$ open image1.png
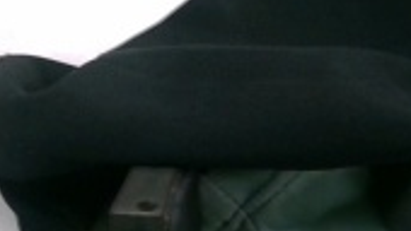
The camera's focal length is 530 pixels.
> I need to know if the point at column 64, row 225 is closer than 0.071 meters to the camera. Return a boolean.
false
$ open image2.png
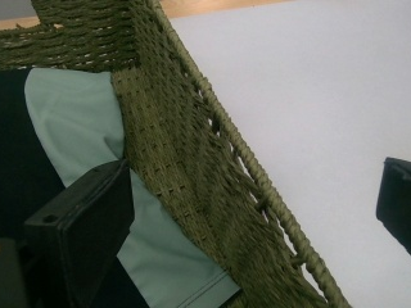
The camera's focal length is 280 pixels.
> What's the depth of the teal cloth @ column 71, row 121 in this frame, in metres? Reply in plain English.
About 0.21 meters from the camera.
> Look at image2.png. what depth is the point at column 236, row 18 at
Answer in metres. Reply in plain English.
0.43 meters from the camera.
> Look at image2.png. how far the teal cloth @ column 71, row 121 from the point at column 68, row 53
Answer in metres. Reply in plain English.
Looks like 0.13 meters.
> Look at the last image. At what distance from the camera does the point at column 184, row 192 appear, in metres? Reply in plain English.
Looks like 0.25 meters.
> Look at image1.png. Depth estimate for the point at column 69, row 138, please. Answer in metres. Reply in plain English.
That's 0.09 meters.
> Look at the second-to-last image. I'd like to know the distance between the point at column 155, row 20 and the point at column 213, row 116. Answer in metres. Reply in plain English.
Best guess: 0.06 meters.
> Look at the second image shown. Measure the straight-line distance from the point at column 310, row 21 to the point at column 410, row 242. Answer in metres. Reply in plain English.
It comes to 0.44 meters.
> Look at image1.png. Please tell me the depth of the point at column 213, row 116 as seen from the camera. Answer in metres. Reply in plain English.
Its depth is about 0.09 meters.
